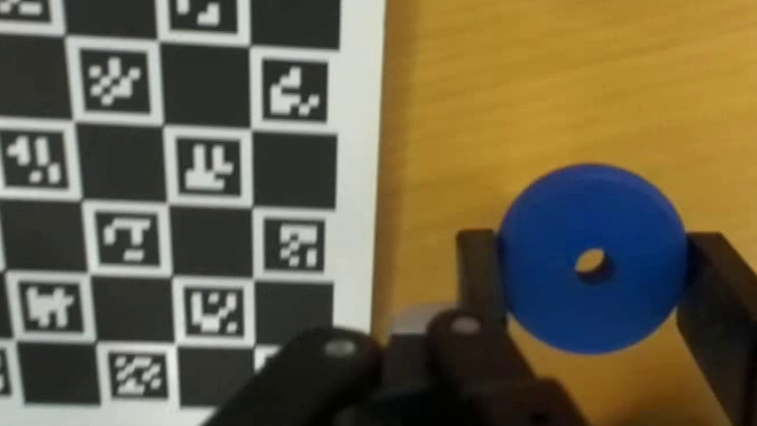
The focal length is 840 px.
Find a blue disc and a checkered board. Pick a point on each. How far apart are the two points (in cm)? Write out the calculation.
Blue disc: pixel (588, 210), depth ≈ 16.2 cm
Checkered board: pixel (38, 227), depth ≈ 20.2 cm
Difference across the image ≈ 12.5 cm
Depth difference = 20.2 − 16.2 = 4.0 cm
Total distance = √(difference across the image² + depth difference²) = √(12.5² + 4.0²) = 13.1 cm
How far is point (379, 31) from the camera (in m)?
0.189
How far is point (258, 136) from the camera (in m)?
0.197
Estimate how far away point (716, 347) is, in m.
0.149
